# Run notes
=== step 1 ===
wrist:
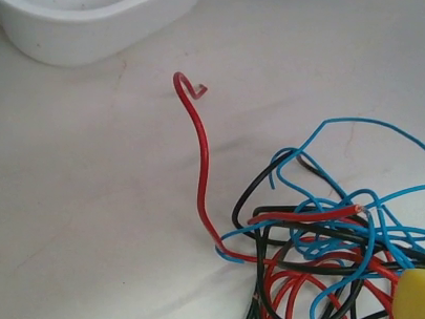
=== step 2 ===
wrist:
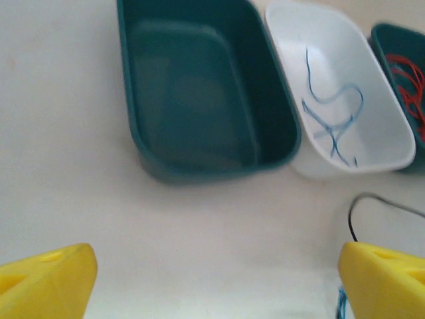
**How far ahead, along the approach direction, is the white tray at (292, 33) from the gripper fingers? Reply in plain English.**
14.5 inches along the approach axis.

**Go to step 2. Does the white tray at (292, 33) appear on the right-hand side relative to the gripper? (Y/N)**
Y

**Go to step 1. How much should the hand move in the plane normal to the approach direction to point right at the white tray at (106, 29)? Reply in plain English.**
Shift 1.6 inches left and 1.1 inches up.

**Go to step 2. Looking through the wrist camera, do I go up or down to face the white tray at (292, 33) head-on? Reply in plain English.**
It has to go up to point at the white tray at (292, 33).

